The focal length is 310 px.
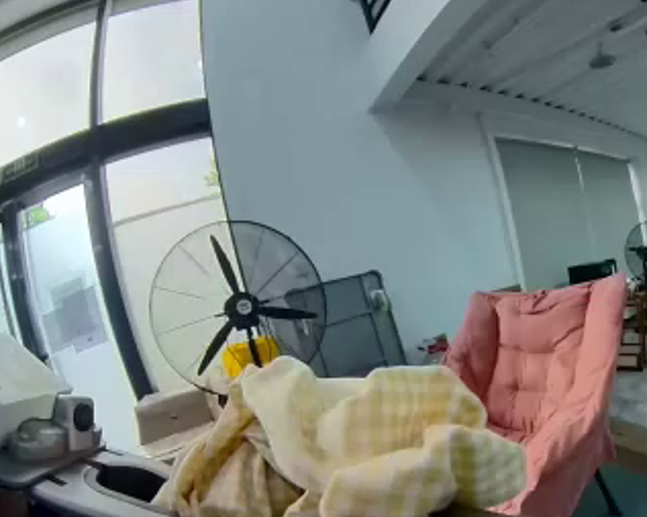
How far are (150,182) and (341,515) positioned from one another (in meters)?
3.018

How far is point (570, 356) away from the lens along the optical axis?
30.97 inches

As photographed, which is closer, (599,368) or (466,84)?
(599,368)

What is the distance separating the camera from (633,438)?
100.6 centimetres

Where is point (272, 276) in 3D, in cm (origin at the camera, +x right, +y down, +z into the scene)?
(-33.9, 11.6, 210.5)

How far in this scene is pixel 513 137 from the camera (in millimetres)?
3046

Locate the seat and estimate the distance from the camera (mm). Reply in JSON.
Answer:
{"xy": [545, 385], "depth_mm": 827}

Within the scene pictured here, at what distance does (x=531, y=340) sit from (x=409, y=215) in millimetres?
1707

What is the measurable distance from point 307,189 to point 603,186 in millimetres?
4174

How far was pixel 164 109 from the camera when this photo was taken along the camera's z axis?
2593mm

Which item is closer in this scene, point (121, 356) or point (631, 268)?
point (121, 356)

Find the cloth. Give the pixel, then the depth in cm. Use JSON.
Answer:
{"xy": [384, 471], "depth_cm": 6.8}

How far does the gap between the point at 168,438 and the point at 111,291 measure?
1.263 meters

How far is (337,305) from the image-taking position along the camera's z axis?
2123mm

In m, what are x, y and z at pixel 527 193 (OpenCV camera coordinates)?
(2.170, -0.834, 3.012)

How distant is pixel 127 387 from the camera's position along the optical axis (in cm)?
225.1

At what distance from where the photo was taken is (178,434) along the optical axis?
5.875ft

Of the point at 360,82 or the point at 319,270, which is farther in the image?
the point at 360,82

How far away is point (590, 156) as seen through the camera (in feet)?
11.438
